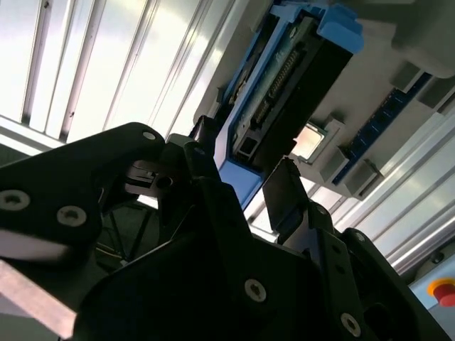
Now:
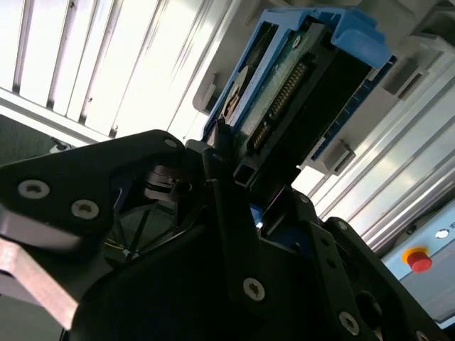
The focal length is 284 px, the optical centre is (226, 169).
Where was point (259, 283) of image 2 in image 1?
on the gripper
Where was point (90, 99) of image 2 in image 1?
[72, 114]
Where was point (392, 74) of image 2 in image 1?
[427, 84]
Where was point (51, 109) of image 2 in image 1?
[27, 125]
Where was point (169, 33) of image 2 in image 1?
[162, 37]
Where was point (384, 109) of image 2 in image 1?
[414, 125]
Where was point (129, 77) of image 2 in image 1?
[115, 89]
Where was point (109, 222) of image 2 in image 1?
on the gripper
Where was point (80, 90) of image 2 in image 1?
[60, 103]
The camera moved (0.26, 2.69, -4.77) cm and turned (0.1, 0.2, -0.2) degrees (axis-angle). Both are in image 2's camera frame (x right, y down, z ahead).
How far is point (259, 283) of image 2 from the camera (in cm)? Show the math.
Same point in image 1: it moves with the camera, so can't triangulate
Depth by eye ≈ 6.7 cm
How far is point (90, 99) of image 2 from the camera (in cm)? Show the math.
Same point in image 1: (72, 114)
Lens distortion: small
With the camera's turn undone = (72, 114) rotated by (-0.1, -0.2, 0.2) degrees = (71, 114)
Shift in x = 71 − 90 = -19 px
Pixels from centre = 71 − 226 = -155 px
Depth = (focal length × move right − pixels from centre × move ahead) / shift = (284 × 0.26 − (-155) × (-4.77)) / (-19) = (73.84 − 739.35) / (-19) = -665.51 / (-19) = 35.0 cm
